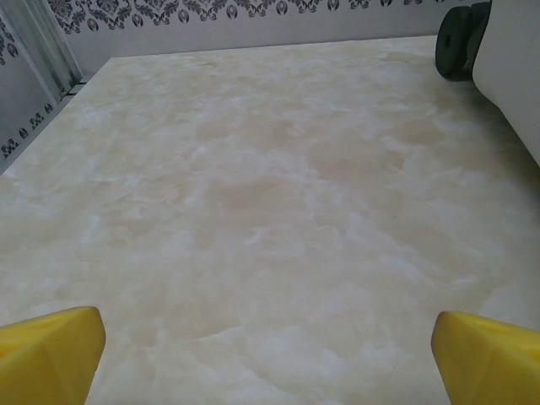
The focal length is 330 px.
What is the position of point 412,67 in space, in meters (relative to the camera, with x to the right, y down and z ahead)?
(0.154, -0.143, 0.343)

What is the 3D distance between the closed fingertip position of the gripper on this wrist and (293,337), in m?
0.076

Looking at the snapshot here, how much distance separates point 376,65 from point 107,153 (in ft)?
0.937

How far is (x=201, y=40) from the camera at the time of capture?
0.421 m

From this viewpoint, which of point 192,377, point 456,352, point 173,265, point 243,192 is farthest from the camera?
point 243,192

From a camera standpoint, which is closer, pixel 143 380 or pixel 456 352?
pixel 456 352

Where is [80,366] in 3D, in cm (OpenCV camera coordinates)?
(-4.7, 4.1, 8.4)

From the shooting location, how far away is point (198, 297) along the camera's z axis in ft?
0.600

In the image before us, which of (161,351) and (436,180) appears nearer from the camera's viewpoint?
(161,351)

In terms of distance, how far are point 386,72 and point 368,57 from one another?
0.042m

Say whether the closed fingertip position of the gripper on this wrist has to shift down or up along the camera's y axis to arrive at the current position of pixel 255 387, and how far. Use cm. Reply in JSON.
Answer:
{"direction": "down", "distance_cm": 4.8}

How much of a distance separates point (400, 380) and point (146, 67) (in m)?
0.419

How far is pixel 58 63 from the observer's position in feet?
1.428

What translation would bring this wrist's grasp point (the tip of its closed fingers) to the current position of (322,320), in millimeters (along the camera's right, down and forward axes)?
(29, 24, 73)

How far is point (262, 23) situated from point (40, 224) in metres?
0.329

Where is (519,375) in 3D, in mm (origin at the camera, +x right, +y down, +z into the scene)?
(50, 33, 64)

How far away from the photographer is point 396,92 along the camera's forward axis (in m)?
0.312

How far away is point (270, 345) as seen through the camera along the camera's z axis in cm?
16.1

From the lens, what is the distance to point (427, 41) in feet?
1.257

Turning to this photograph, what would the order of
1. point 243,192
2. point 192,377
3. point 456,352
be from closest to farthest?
point 456,352 < point 192,377 < point 243,192

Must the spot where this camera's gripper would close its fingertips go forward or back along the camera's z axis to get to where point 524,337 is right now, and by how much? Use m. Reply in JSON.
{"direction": "back", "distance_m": 0.020}

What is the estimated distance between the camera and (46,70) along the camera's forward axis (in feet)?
1.408

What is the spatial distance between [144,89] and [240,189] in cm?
21.1

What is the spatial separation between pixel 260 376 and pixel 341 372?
0.121 ft

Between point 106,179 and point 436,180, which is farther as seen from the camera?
point 106,179

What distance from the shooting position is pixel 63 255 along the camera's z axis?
21.4 cm

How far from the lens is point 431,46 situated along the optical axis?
0.373 m
